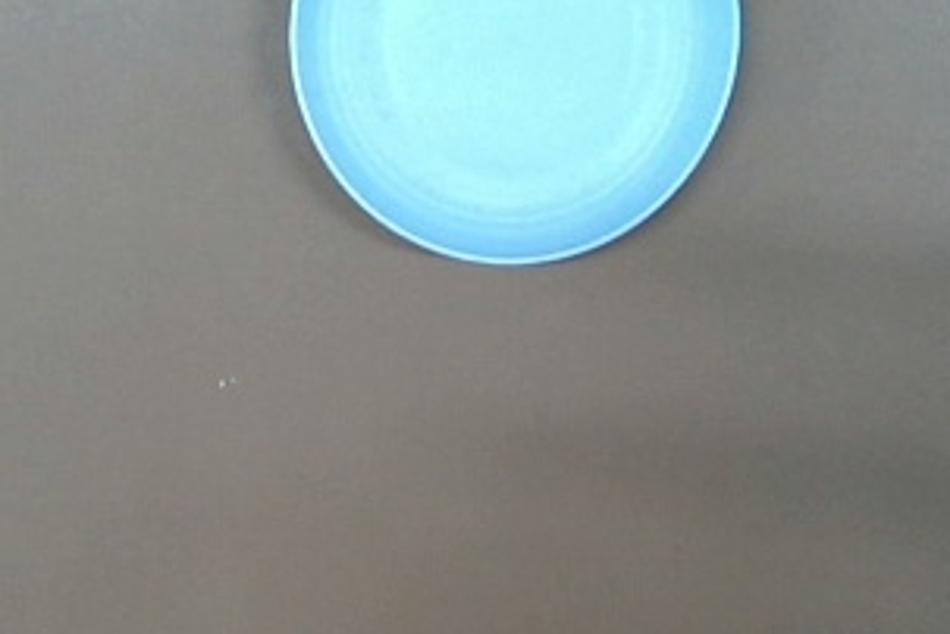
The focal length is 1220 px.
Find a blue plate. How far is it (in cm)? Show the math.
Position in the image: (512, 42)
Endpoints: (293, 31), (738, 31)
Apparent size = 738 - 293 = 445 px
Actual size ≈ 19.7 cm
Distance = focal length × actual size / apparent size = 1220 × 19.7 / 445 = 54.0 cm
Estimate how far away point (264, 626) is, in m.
0.638
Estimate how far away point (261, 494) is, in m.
0.618
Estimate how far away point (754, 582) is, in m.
0.628
